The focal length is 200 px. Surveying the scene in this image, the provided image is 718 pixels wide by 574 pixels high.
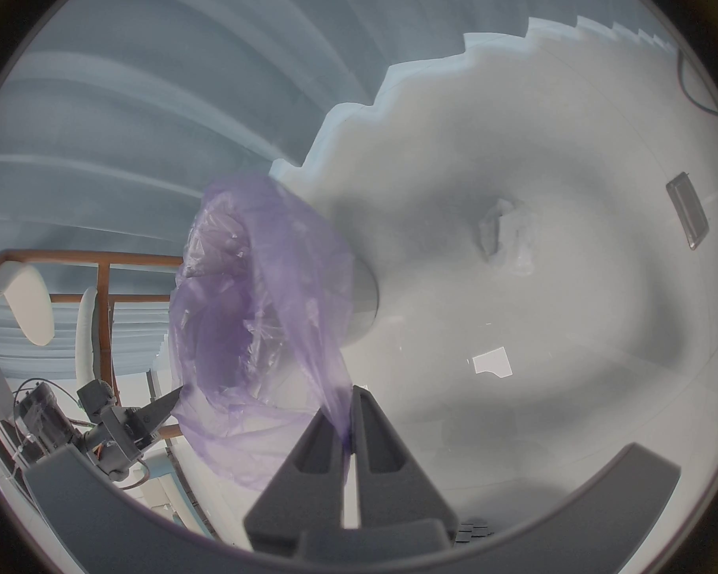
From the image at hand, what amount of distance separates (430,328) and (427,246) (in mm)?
127

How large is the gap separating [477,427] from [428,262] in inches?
10.62

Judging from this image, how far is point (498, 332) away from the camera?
0.25 m

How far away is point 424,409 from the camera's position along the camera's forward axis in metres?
0.29

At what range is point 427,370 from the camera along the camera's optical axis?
297mm

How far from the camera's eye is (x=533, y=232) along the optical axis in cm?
20.7

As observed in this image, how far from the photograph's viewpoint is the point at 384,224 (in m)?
0.35

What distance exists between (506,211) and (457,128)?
0.22 metres

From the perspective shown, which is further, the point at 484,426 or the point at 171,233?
the point at 171,233

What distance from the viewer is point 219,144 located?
1.164ft

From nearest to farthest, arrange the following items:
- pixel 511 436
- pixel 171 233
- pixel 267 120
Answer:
1. pixel 511 436
2. pixel 267 120
3. pixel 171 233

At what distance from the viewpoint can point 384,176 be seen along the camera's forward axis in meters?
0.35

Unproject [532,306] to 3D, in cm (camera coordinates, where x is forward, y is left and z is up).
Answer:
(22.5, -23.5, -2.6)

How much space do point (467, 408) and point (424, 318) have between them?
15.6cm

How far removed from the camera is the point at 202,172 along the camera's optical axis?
14.04 inches

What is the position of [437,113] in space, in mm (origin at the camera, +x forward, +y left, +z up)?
(298, -148, 324)

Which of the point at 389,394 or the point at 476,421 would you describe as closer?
the point at 476,421

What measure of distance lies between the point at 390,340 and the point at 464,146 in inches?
13.81

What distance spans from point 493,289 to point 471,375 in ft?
0.42

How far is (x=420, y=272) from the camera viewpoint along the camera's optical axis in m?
0.31

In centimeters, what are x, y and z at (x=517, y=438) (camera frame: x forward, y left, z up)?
(21.1, -23.9, -22.5)

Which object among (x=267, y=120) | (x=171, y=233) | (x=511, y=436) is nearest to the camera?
(x=511, y=436)

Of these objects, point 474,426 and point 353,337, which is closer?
point 474,426
